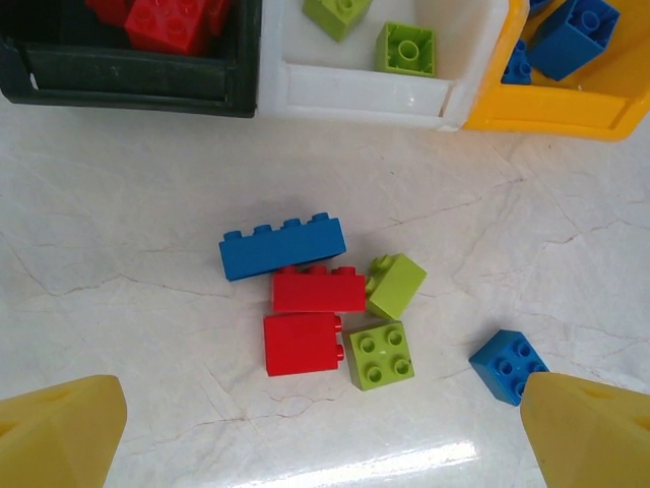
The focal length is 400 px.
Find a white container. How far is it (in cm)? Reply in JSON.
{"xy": [315, 76], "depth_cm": 20.7}
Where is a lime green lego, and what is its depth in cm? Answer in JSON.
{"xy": [404, 51], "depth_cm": 25.0}
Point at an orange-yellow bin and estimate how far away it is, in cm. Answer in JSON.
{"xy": [601, 102], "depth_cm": 24.1}
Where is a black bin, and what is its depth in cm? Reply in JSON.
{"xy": [62, 58], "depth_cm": 18.2}
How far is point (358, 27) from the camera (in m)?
0.262
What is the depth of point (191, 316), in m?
0.220
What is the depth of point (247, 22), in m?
0.182
